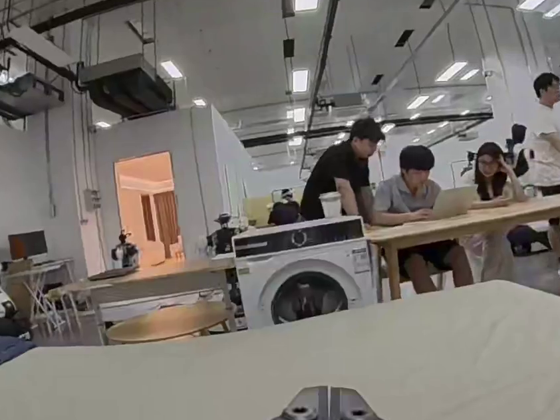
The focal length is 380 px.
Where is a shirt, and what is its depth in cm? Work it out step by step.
Pixel: (337, 163)
Edge pixels: (301, 199), (360, 159)
Apparent span = √((360 − 301)² + (199 − 159)²) = 71 px
Physical span ≈ 46.9 cm
Distance = focal length × physical span ÷ apparent span = 380 × 46.9 ÷ 71 = 251.0 cm
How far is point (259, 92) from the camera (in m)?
9.11
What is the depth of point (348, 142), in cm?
246.6
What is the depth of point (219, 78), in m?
8.94
